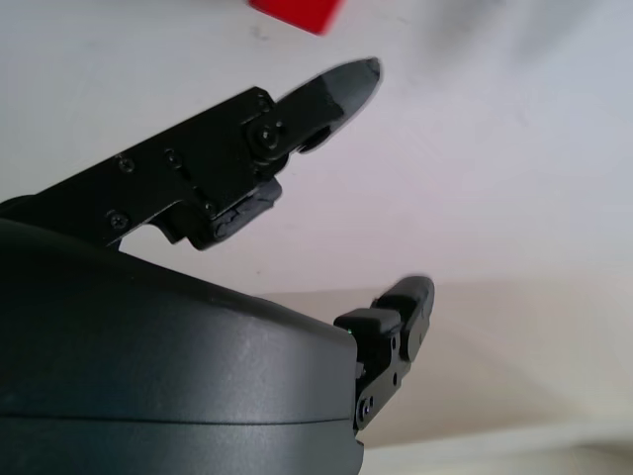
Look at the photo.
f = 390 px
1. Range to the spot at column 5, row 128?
Roughly 0.313 meters
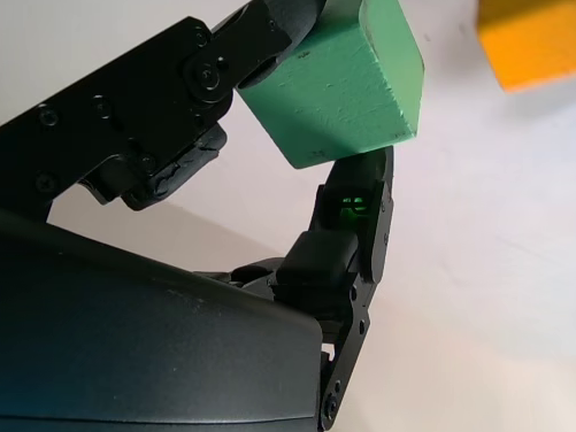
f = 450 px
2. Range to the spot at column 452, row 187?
Roughly 0.455 meters
